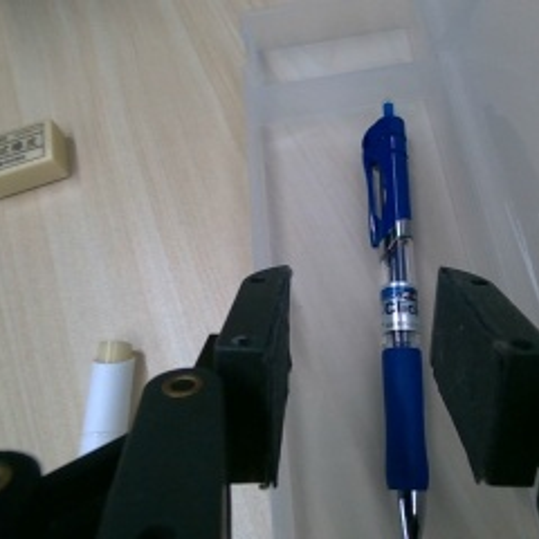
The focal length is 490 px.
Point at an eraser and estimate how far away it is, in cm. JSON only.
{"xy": [21, 158], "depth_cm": 18.7}
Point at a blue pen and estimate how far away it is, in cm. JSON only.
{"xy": [385, 140], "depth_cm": 17.3}
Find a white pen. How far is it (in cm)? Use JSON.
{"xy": [113, 364], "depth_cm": 15.1}
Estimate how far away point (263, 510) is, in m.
0.141
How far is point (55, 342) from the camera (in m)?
0.169
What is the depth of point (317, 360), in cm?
15.7
